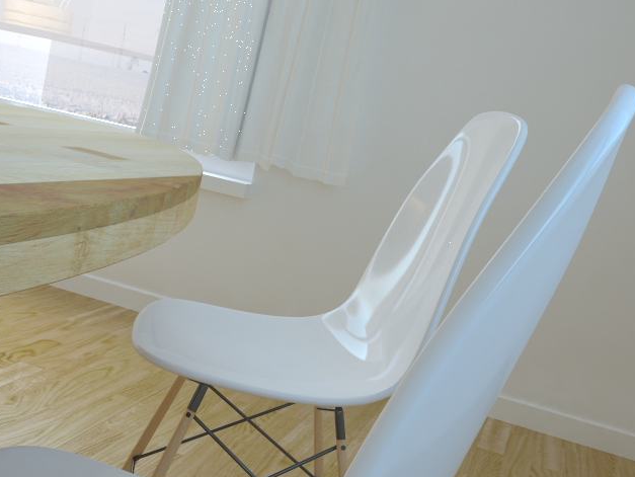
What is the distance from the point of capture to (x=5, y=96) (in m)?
3.41

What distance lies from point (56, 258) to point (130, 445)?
1413 millimetres

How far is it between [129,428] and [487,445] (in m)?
1.06

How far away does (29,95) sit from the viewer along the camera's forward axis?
11.1ft

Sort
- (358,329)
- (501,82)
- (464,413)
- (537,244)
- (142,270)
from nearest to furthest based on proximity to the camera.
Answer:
(537,244)
(464,413)
(358,329)
(501,82)
(142,270)

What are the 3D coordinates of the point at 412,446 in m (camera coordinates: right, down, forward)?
(0.04, 0.09, 0.42)

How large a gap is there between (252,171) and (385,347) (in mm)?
1783

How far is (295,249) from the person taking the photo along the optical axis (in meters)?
3.04

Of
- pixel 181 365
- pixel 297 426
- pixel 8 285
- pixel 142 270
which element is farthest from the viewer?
pixel 142 270

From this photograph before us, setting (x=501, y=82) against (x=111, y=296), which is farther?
(x=111, y=296)

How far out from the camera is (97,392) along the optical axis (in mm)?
2359

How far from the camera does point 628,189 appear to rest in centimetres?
273

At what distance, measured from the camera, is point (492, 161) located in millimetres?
1340

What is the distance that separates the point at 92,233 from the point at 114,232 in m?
0.05

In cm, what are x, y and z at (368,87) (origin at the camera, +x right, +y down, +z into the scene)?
(16, -49, 292)

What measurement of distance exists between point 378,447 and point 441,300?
83cm

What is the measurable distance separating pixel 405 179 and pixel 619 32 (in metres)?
0.77

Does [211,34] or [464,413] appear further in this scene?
[211,34]

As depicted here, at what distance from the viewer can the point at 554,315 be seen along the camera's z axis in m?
2.82

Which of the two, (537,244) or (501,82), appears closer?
(537,244)

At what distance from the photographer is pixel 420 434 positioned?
42cm

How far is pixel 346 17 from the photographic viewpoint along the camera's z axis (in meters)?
2.85

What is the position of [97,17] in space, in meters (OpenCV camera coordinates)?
(-0.82, -0.82, 3.28)
